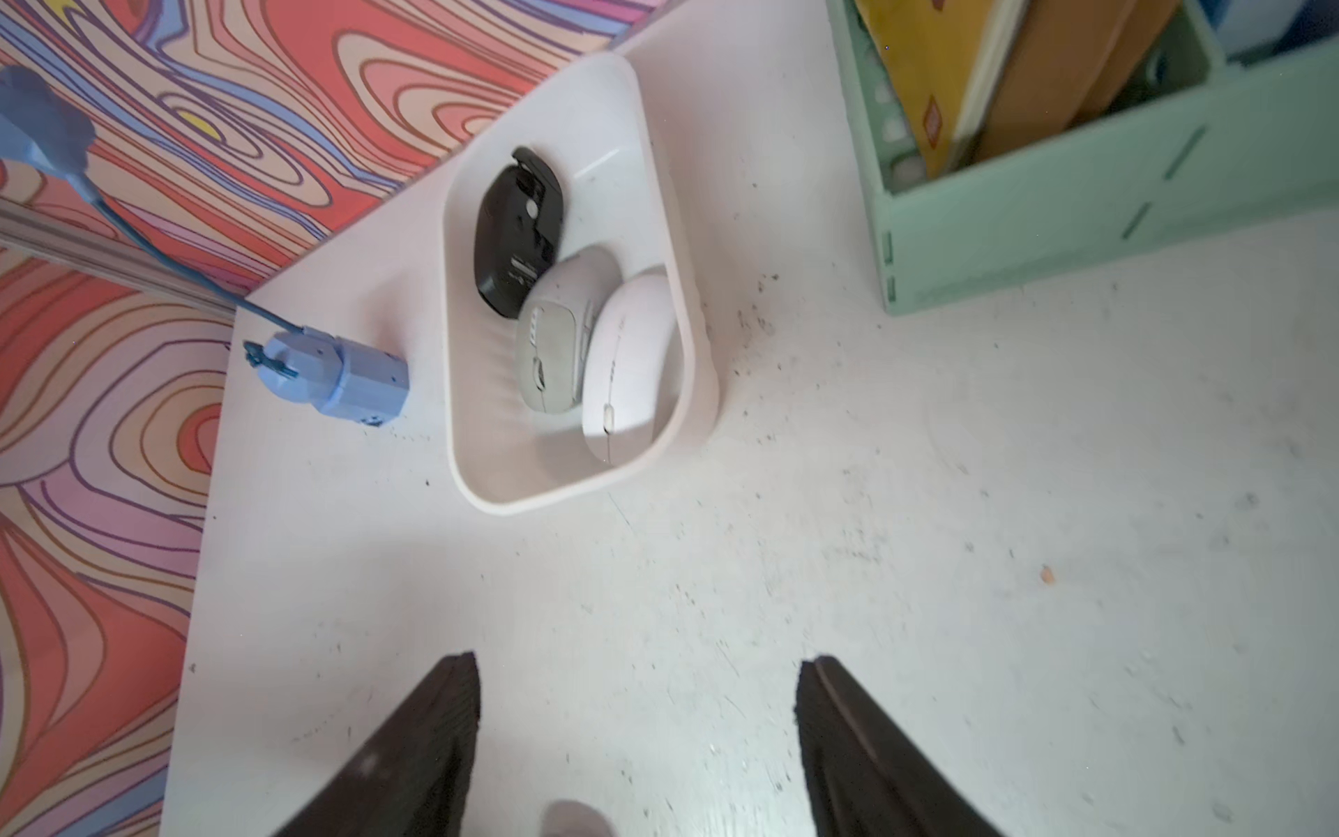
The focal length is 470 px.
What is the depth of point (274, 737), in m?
0.410
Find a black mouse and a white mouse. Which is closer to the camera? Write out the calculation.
Black mouse: at (518, 231), depth ≈ 32.4 cm
White mouse: at (634, 335), depth ≈ 27.0 cm
Depths: 27.0 < 32.4
Answer: white mouse
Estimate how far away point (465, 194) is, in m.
0.340
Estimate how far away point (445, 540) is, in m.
0.361
